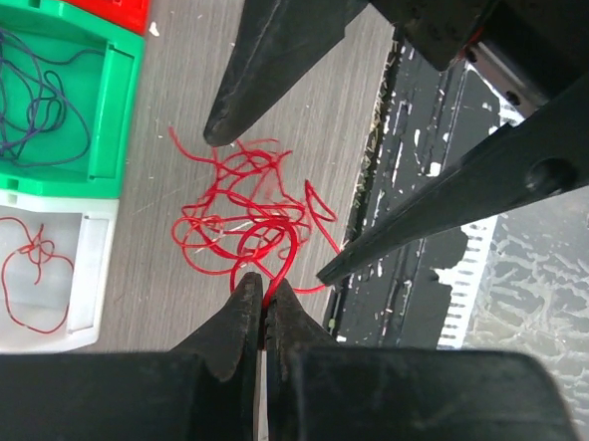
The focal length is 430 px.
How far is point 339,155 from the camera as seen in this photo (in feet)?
1.243

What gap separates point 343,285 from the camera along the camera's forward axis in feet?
1.335

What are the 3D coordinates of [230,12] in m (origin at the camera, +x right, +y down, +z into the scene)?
(-0.051, -0.166, 0.343)

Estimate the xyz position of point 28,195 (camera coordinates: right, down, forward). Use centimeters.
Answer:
(-17.2, -1.6, 26.7)

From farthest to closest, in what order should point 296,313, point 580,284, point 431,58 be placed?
point 580,284
point 431,58
point 296,313

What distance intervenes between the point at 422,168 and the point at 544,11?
0.987ft

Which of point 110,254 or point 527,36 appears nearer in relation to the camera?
point 527,36

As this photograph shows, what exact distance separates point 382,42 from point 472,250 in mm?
206

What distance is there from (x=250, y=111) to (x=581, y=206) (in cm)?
39.8

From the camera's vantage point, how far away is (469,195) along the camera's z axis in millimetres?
105

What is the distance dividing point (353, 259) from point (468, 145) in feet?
1.002

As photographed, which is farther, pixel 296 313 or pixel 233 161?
pixel 233 161

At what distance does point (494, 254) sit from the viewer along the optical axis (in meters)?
0.418

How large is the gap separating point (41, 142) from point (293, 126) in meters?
0.204

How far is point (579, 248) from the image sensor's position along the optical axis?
433 mm

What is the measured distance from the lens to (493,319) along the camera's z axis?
0.431m

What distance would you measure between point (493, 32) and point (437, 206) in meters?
0.057

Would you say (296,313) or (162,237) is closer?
(296,313)

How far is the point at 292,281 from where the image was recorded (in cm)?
39.1

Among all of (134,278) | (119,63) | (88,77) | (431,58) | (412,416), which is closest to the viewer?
(412,416)

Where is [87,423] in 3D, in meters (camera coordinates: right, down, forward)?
(-0.015, 0.015, 0.030)

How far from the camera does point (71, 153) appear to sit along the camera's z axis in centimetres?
33.5

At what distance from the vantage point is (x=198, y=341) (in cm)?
8.5
